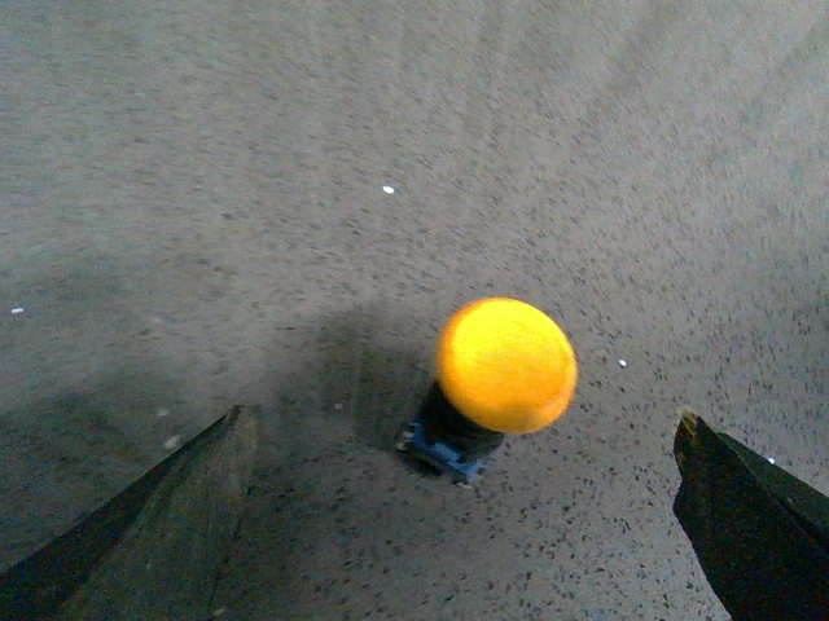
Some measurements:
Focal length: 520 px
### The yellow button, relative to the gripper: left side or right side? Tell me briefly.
Aligning the TCP with the yellow button requires a shift to the right.

